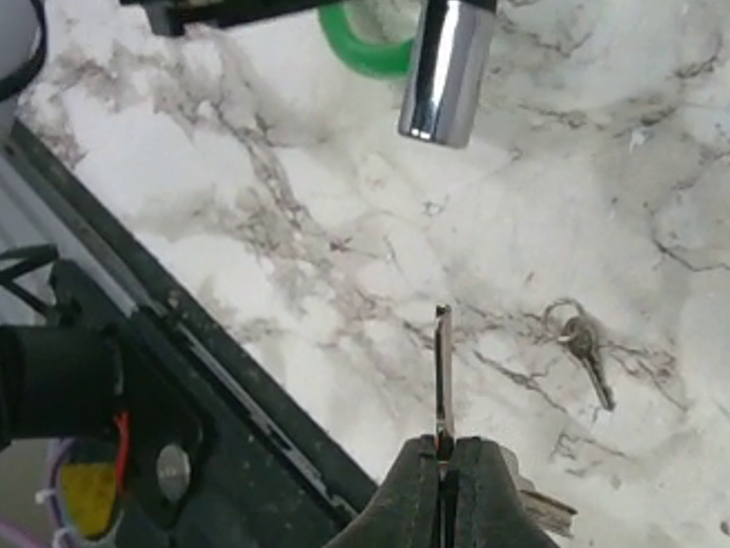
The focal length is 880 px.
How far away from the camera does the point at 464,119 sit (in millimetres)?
253

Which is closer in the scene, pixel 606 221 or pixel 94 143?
pixel 606 221

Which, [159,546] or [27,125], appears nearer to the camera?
[159,546]

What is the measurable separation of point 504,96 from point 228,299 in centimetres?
19.2

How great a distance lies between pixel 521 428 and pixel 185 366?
0.226 m

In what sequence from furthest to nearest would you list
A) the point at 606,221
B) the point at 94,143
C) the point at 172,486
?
the point at 94,143 > the point at 172,486 > the point at 606,221

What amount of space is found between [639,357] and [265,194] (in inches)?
8.77

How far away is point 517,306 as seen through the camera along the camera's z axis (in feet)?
1.064

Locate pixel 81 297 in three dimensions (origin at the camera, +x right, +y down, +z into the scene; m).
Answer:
(-0.170, 0.015, 0.562)

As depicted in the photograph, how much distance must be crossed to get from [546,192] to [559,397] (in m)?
0.075

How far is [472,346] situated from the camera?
339 millimetres

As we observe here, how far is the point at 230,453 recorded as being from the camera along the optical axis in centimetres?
45.0

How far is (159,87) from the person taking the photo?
1.734 ft

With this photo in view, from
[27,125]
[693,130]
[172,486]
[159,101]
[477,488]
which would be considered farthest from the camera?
[27,125]

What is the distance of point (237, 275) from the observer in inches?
18.00

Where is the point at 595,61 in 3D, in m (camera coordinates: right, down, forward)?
(0.082, -0.076, 0.308)

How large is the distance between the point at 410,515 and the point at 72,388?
1.368 ft

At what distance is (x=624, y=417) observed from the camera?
286 mm

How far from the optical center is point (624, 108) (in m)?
0.298

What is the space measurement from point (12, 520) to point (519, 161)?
1.487 ft

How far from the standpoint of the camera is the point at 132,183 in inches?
21.35

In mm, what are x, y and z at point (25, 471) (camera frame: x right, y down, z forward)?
(-224, 132, 609)

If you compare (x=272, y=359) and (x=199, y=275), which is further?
(x=199, y=275)
